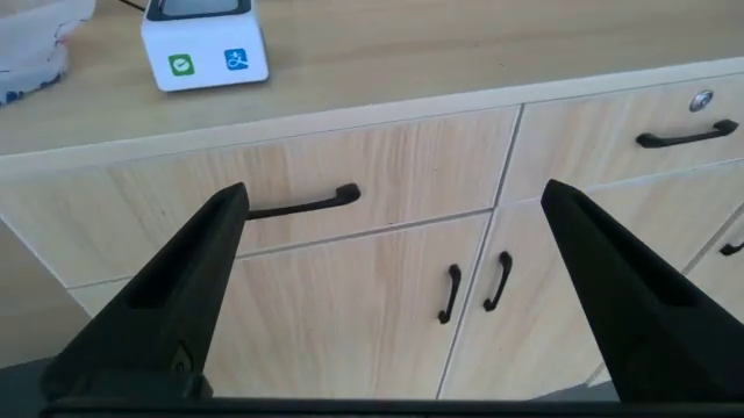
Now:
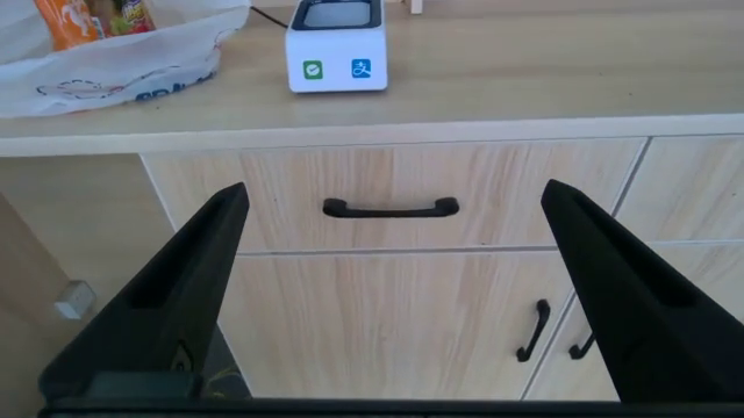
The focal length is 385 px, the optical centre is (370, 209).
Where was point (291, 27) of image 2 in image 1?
[146, 17]
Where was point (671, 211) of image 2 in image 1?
[549, 168]
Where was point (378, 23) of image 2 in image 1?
[248, 8]
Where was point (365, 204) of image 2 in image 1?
[264, 203]
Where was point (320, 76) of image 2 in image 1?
[191, 71]
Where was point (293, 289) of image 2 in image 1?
hidden
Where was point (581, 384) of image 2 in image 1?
[498, 333]
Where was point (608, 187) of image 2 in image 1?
[494, 153]
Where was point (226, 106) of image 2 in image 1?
[82, 114]
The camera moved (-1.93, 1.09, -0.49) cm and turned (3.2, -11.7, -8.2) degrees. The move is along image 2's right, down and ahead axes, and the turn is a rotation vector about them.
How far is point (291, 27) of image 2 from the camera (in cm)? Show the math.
Same point in image 1: (146, 17)
Lens distortion: small
Without the rotation = (146, 17) rotated by (-3.2, 11.7, 8.2) degrees = (269, 36)
Disparity in x = 269 - 291 = -22 px
Pixels from centre = 269 - 370 = -101 px
Depth = (focal length * move right - pixels from centre * move ahead) / disparity = (385 * (-1.93) - (-101) * (-0.49)) / (-22) = (-743.05 - 49.49) / (-22) = -792.54 / (-22) = 36.0 cm
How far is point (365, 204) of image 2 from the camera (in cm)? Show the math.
Same point in image 1: (264, 203)
Lens distortion: small
Without the rotation = (264, 203) rotated by (-3.2, 11.7, 8.2) degrees = (345, 215)
Disparity in x = 345 - 365 = -20 px
Pixels from centre = 345 - 370 = -25 px
Depth = (focal length * move right - pixels from centre * move ahead) / disparity = (385 * (-1.93) - (-25) * (-0.49)) / (-20) = (-743.05 - 12.25) / (-20) = -755.3 / (-20) = 37.8 cm
